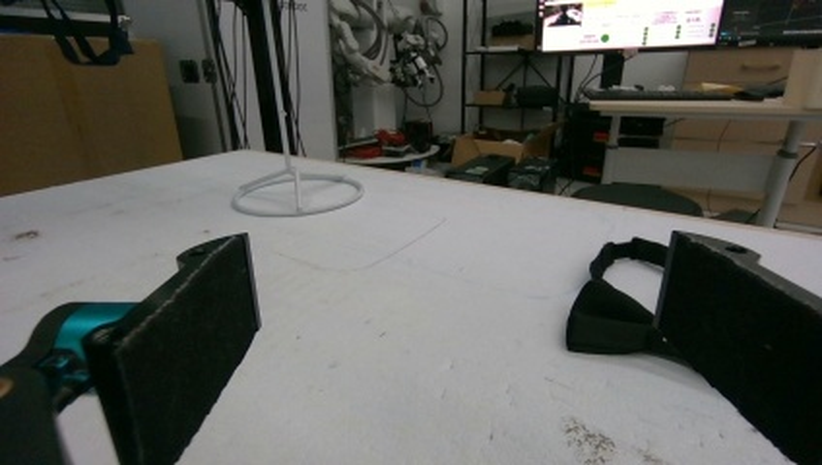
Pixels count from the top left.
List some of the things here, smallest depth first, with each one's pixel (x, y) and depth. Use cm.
- white desk: [417, 320], 23.4 cm
- white wire stand: [278, 204], 43.4 cm
- black chair: [642, 196], 112.2 cm
- cardboard box: [63, 121], 141.1 cm
- black keyboard: [592, 93], 145.0 cm
- white desk: [768, 175], 152.7 cm
- cardboard box: [532, 144], 256.6 cm
- cardboard box: [524, 41], 276.7 cm
- cardboard box: [481, 97], 297.2 cm

